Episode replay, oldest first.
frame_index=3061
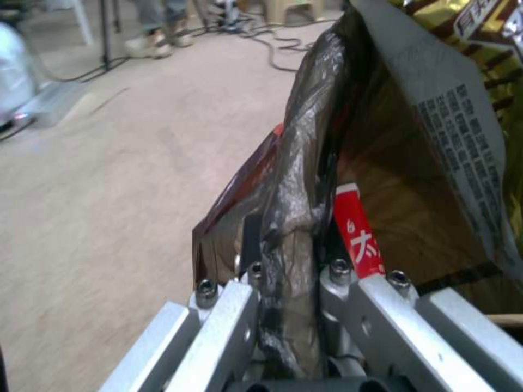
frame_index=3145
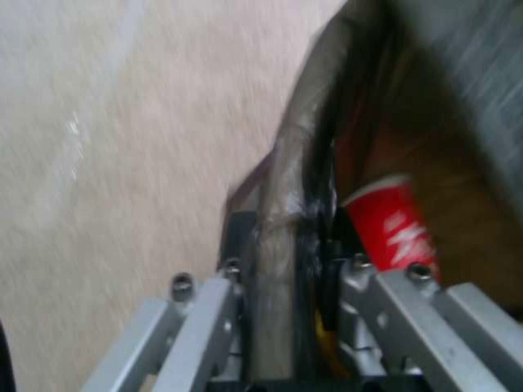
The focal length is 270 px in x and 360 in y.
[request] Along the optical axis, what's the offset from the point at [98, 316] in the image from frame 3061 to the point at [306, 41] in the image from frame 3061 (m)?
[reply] 0.950
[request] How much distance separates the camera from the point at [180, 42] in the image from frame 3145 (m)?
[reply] 0.453
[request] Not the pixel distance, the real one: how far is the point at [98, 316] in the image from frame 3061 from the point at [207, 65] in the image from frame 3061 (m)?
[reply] 0.997
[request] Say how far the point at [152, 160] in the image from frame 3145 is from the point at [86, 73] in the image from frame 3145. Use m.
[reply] 0.173
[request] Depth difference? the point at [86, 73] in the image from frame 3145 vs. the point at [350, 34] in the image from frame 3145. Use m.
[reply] 0.285
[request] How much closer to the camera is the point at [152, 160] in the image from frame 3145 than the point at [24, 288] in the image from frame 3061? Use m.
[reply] 0.163
